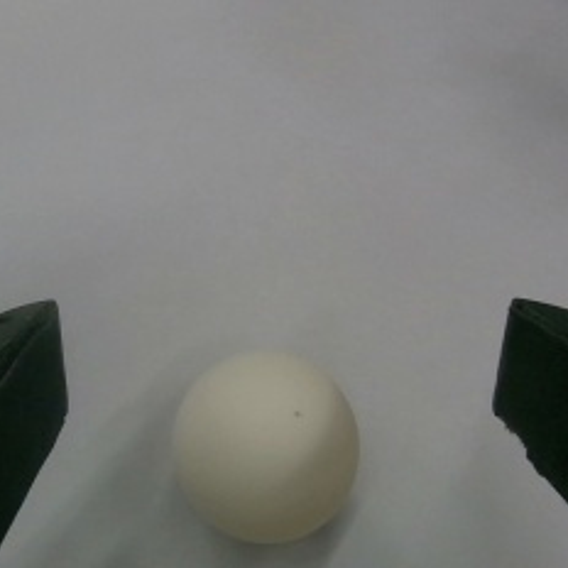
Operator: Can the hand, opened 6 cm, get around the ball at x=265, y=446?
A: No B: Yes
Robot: B: Yes
